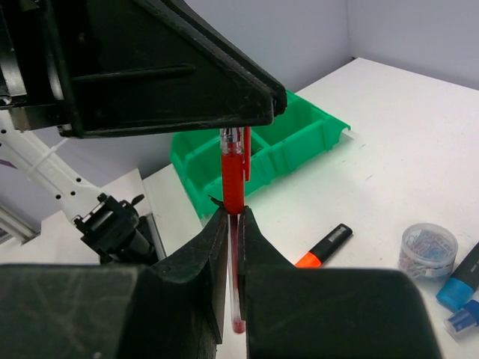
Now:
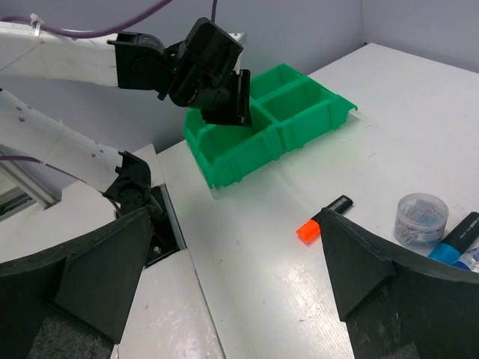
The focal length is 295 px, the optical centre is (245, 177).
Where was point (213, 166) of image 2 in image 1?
[202, 194]
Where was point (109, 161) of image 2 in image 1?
[87, 197]
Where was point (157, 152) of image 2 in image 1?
[143, 177]
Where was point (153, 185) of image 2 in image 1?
[138, 215]
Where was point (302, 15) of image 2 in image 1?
[289, 32]
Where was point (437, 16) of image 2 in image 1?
[425, 32]
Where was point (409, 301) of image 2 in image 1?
on the gripper
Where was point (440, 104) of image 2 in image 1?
[435, 121]
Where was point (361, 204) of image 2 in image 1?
[361, 233]
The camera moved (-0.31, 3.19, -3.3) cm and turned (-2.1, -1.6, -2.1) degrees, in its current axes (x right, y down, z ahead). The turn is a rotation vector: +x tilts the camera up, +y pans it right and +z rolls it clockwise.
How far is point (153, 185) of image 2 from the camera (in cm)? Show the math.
Same point in image 1: (138, 215)
Lens distortion: small
Corrected for the turn = (138, 215) rotated by (2.1, 1.6, 2.1) degrees = (147, 200)
Disparity in y = 200 - 185 = 15 px
Pixels from centre = 200 - 177 = 23 px
Depth = (focal length · move down - pixels from centre · move ahead) / disparity = (295 · 3.19 - 23 · (-3.3)) / 15 = (941.05 - (-75.9)) / 15 = 1016.95 / 15 = 67.8 cm
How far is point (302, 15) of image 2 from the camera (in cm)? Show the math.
Same point in image 1: (289, 32)
Lens distortion: small
Corrected for the turn = (289, 32) rotated by (2.1, 1.6, 2.1) degrees = (304, 19)
Disparity in y = 19 - 15 = 4 px, too small to triangulate
Depth by eye ≈ 78.0 cm
